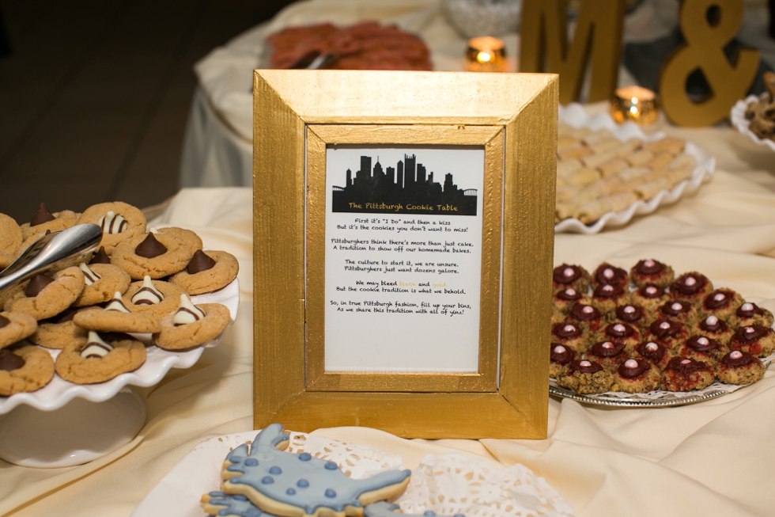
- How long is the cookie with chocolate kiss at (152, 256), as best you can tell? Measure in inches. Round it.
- 3 in
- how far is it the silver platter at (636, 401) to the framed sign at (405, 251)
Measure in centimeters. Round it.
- 23 cm
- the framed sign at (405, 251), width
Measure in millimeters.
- 231 mm
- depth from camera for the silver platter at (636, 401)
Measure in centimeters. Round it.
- 92 cm
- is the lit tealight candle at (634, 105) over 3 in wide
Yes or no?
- no
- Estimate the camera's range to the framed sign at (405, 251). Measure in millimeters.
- 876 mm
